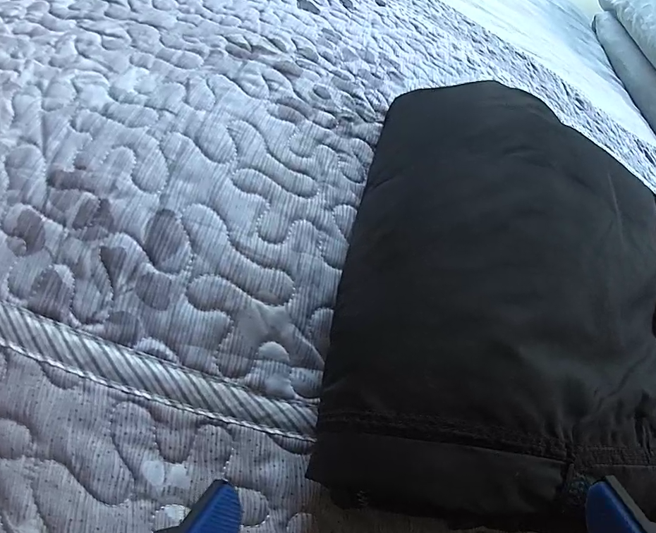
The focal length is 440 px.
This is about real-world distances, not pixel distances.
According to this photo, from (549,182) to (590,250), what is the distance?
4.1 cm

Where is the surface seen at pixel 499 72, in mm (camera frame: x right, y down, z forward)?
(205, -264, 492)

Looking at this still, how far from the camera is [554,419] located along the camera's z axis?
0.443 feet

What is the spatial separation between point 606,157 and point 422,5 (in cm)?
40.7

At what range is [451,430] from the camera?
13.4cm

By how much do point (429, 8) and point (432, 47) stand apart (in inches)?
5.19

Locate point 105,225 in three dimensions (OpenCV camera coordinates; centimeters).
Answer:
(-10.4, -2.3, 18.2)

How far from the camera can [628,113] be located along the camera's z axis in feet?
2.459

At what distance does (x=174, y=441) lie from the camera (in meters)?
0.157

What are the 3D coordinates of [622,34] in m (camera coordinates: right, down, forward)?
(0.776, -0.735, 0.901)

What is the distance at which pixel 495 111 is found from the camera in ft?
0.757

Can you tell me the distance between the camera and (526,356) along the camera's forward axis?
0.147m

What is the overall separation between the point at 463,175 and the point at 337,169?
0.279 ft

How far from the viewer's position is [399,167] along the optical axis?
22.9cm

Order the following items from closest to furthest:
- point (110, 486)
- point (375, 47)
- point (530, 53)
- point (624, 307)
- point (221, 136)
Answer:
1. point (110, 486)
2. point (624, 307)
3. point (221, 136)
4. point (375, 47)
5. point (530, 53)

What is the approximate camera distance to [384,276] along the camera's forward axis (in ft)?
0.592

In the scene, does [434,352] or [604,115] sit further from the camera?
[604,115]

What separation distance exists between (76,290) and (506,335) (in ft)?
0.591

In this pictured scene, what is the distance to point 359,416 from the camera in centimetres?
14.7

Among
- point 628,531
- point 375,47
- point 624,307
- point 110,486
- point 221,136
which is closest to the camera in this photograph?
point 628,531

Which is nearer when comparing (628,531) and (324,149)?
(628,531)

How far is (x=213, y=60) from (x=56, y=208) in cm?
15.1
